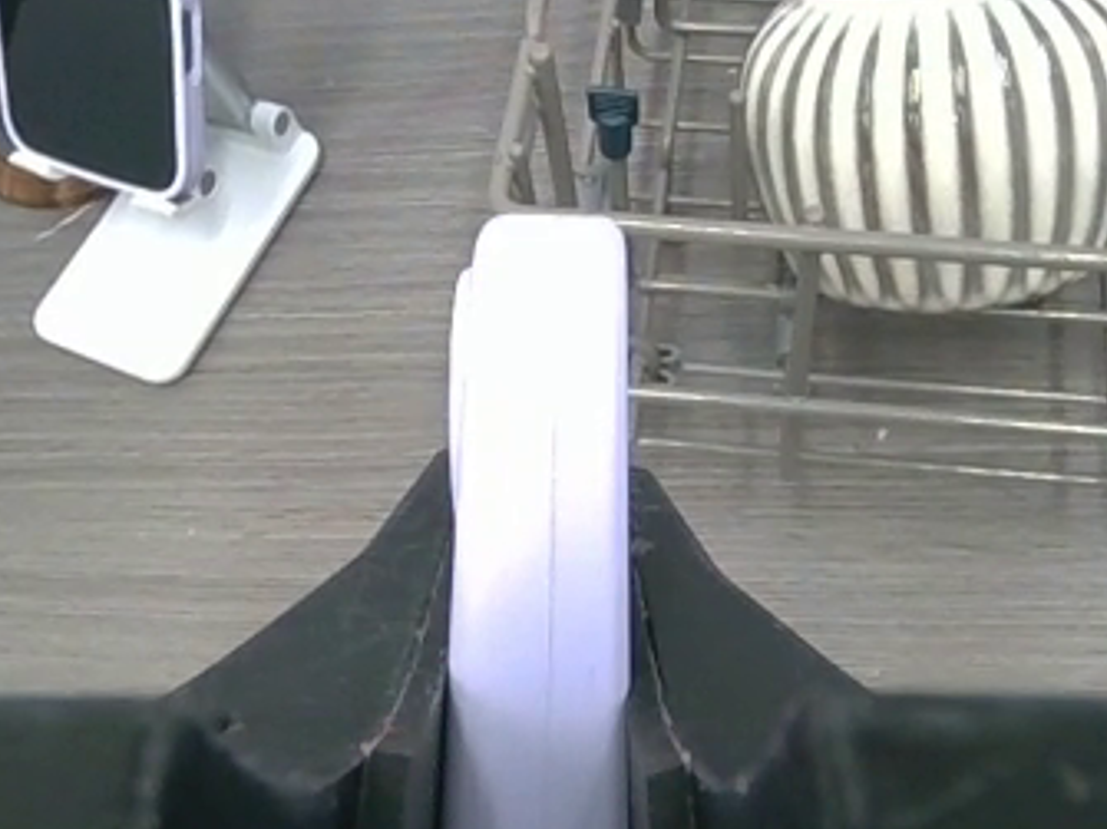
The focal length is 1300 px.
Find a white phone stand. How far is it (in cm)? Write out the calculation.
Location: (153, 279)
Edge pixels: (100, 360), (267, 102)
Size in the image = √((267 - 100)² + (360 - 102)²) = 307 px
Physical size ≈ 10.8 cm
Depth = focal length · physical size / size in the image = 1300 · 10.8 / 307 = 45.7 cm
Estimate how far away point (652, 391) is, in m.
0.378
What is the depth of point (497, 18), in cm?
50.0
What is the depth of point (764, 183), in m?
0.329
